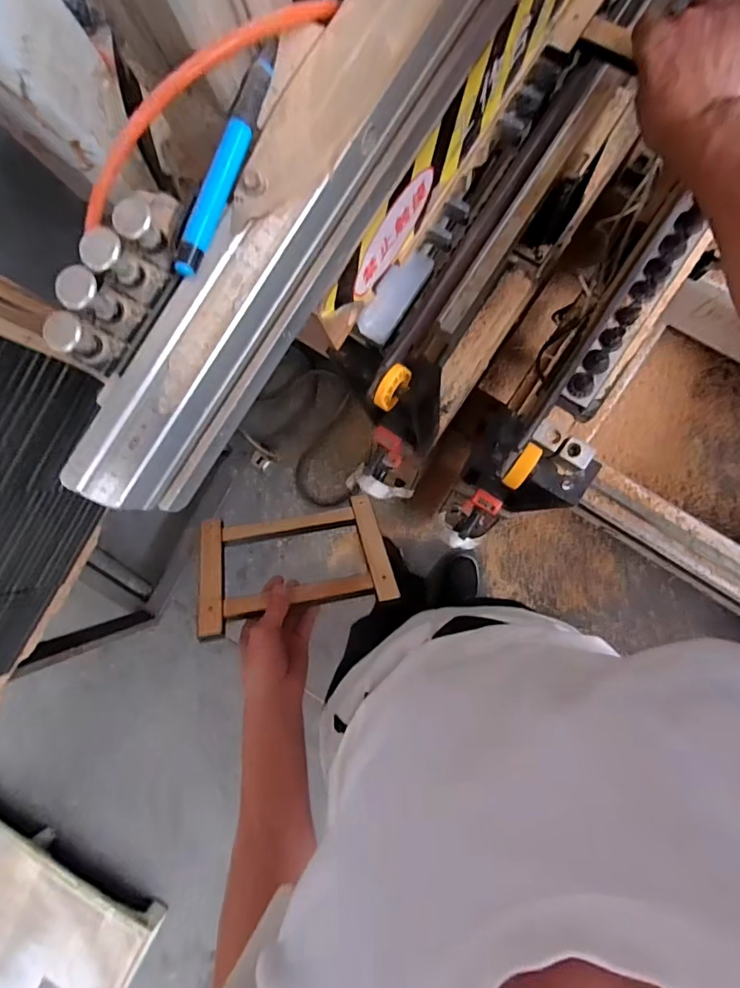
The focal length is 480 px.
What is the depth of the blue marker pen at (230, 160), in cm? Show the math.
Opposite edges: (276, 40), (177, 274)
Real span across the view ≈ 12.7 cm
Span in pixels = √((276 - 177)² + (274 - 40)²) = 254 px
Depth = focal length × real span / span in pixels = 480 × 12.7 / 254 = 24.0 cm
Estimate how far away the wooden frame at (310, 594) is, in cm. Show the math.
Opposite edges: (198, 584), (383, 543)
Real span across the view ≈ 25.3 cm
Span in pixels = √((383 - 198)² + (584 - 543)²) = 189 px
Depth = focal length × real span / span in pixels = 480 × 25.3 / 189 = 64.3 cm
